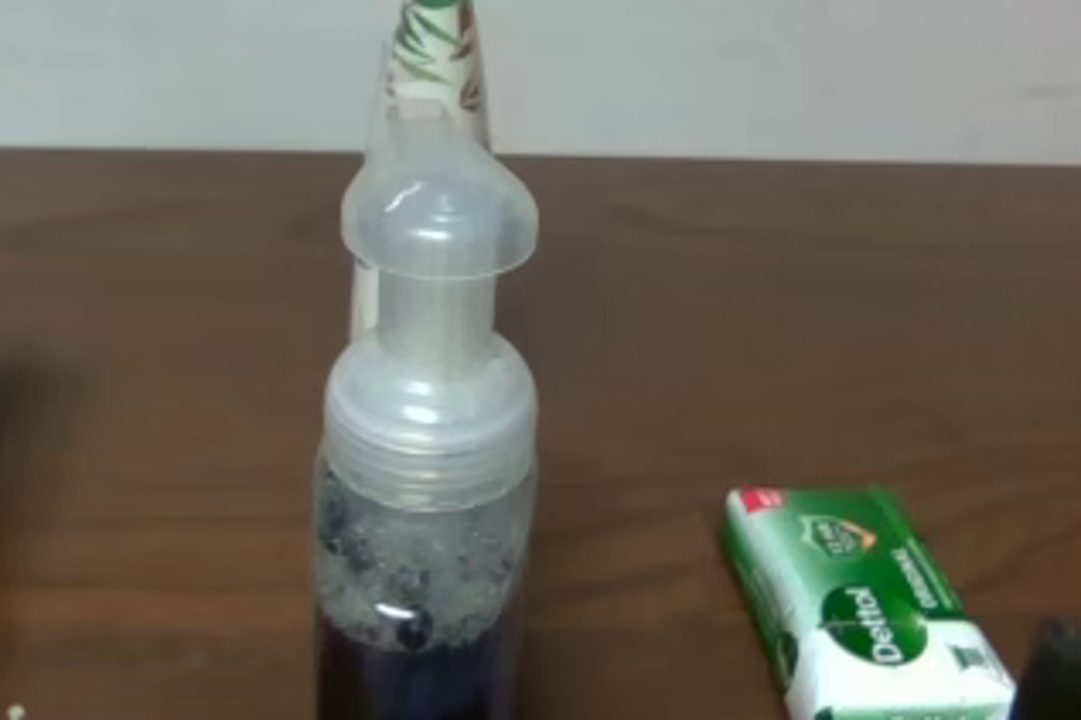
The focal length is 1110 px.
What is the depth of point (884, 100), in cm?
63.4
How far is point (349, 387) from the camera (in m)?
0.19
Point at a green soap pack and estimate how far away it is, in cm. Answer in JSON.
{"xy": [895, 680], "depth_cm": 28.1}
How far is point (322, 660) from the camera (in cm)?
21.6
